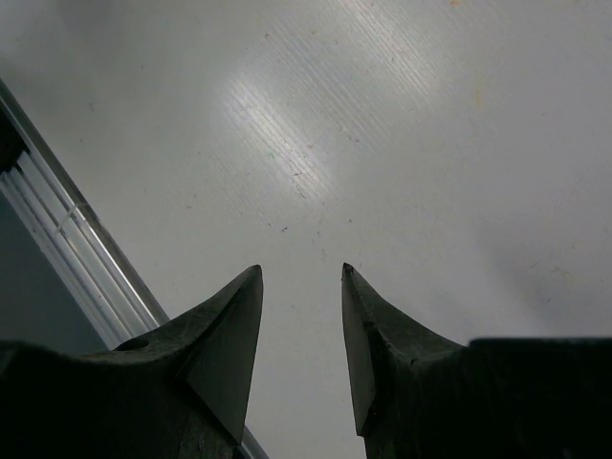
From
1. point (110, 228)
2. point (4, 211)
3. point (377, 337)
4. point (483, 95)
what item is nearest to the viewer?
point (377, 337)

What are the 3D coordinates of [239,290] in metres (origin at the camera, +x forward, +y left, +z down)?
(0.116, 0.023, 0.019)

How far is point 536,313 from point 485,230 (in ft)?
0.241

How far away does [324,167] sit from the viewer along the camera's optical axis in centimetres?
32.6

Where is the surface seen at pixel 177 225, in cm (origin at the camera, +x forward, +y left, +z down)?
(39.2, 14.2, -0.3)

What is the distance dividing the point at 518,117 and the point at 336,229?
164 mm

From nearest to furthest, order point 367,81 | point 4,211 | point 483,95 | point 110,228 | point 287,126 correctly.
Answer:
point 483,95, point 367,81, point 287,126, point 110,228, point 4,211

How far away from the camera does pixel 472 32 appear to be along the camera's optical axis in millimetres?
271

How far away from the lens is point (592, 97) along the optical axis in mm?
251

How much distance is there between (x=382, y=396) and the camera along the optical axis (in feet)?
0.196

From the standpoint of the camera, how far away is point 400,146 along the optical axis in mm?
301

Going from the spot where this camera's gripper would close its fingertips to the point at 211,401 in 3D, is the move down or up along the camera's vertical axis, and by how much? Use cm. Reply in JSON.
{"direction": "down", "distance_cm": 1.8}

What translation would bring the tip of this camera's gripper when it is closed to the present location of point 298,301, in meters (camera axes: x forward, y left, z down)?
(0.207, 0.009, 0.051)

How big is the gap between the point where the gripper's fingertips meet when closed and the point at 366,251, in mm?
182

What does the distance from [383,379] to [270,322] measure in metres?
0.325

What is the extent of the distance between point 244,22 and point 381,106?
0.481 feet

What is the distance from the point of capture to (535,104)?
263 mm

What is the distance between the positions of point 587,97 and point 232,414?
0.293 meters

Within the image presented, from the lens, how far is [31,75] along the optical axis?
0.434 meters

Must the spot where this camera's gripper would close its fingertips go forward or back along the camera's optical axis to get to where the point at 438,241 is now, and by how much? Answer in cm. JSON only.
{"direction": "forward", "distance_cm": 15.2}

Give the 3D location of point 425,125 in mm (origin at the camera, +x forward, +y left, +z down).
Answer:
(292, -86, -79)

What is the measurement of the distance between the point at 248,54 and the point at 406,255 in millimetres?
225

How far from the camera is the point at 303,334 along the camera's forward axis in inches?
14.15

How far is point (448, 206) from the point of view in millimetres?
295

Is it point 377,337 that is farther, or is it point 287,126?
point 287,126

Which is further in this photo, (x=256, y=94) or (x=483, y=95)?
(x=256, y=94)

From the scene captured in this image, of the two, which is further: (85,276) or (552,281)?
(85,276)
